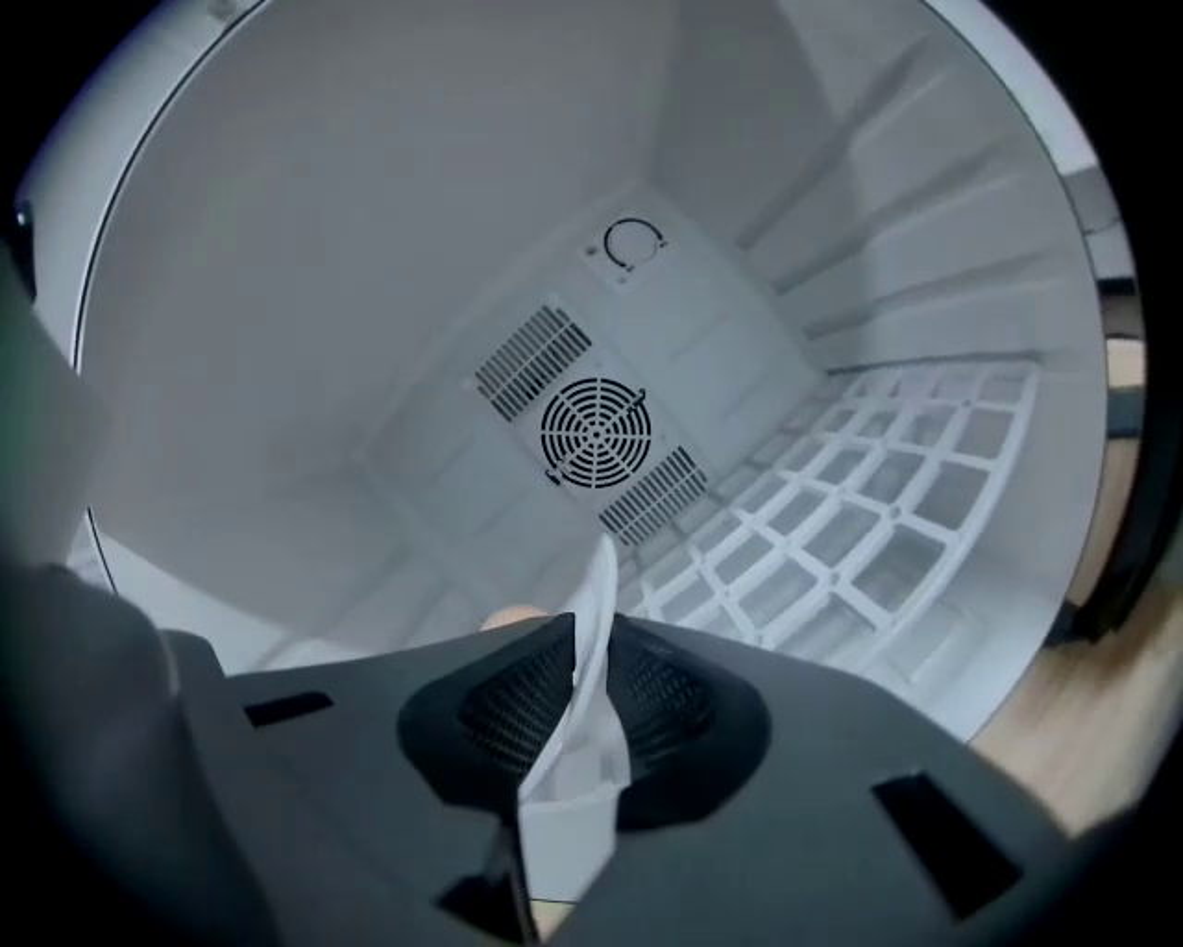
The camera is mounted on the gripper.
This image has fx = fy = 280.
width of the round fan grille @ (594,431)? 3.3 in.
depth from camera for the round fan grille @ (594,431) 8.0 in.
